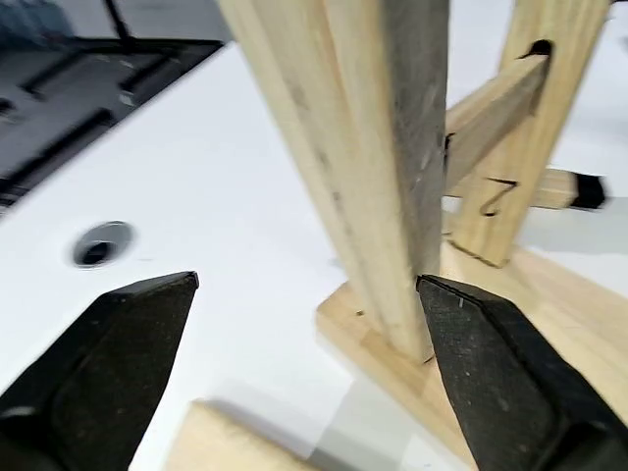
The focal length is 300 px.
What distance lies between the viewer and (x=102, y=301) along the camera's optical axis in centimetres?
6.8

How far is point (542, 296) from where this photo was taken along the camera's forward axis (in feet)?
0.652

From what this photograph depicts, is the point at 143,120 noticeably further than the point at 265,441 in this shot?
Yes

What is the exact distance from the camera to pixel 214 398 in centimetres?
18.7

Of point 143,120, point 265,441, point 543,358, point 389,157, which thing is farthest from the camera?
point 143,120

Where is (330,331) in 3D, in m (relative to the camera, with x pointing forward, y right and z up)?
(0.195, 0.011, -0.049)

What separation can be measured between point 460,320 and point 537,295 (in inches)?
6.63

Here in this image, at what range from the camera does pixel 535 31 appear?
0.141 m

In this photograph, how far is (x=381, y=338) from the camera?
6.99 inches

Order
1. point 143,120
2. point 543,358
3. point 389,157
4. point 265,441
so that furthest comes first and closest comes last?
point 143,120 > point 265,441 > point 389,157 > point 543,358

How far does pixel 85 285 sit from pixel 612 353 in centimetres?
37.8

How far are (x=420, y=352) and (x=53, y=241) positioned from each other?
344mm

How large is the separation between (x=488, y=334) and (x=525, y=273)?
0.610ft

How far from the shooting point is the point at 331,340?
0.200 meters

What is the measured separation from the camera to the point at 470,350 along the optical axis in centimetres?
7.0

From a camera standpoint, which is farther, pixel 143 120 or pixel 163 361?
pixel 143 120

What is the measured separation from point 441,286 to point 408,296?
0.035 metres

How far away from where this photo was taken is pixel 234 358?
0.202 meters

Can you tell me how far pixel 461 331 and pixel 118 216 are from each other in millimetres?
339

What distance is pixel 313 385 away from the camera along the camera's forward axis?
187 mm

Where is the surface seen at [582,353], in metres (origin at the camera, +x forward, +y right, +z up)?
(0.172, 0.156, -0.056)

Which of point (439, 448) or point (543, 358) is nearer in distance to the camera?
point (543, 358)

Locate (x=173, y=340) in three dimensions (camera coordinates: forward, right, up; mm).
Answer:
(86, -40, -24)
